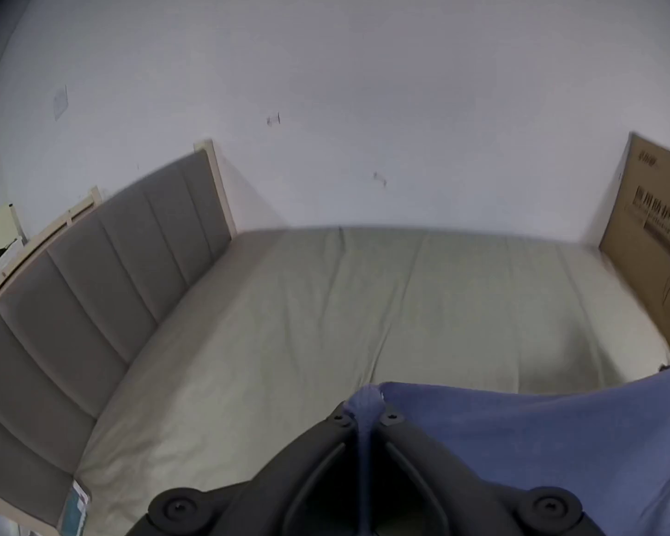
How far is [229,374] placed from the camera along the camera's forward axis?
0.47 m

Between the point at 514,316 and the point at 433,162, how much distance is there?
0.52m

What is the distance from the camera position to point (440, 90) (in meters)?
0.61

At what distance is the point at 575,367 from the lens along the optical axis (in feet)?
1.15

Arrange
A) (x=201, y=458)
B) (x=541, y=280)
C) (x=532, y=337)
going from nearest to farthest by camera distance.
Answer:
(x=201, y=458) → (x=532, y=337) → (x=541, y=280)

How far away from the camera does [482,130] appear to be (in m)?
0.65

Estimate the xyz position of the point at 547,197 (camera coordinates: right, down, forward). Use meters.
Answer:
(0.720, -0.267, 0.688)

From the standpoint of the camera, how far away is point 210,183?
84.7 cm

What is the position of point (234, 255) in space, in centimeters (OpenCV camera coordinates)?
(-34.8, -4.9, 87.3)

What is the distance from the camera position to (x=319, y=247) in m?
0.82

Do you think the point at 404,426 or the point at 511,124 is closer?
the point at 404,426

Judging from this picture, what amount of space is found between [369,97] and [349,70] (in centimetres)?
10.2

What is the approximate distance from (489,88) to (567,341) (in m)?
0.71

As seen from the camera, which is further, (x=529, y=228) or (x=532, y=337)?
(x=529, y=228)

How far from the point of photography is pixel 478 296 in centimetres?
55.9

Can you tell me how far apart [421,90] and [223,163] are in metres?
0.71

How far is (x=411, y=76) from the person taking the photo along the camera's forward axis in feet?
2.00

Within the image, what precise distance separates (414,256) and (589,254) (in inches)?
27.50

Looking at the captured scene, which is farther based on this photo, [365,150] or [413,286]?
[365,150]

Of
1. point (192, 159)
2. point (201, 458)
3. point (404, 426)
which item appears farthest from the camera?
point (192, 159)

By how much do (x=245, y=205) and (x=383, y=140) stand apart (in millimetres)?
561

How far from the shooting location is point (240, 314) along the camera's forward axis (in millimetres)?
612

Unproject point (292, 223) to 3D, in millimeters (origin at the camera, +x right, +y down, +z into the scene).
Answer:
(-161, -168, 979)
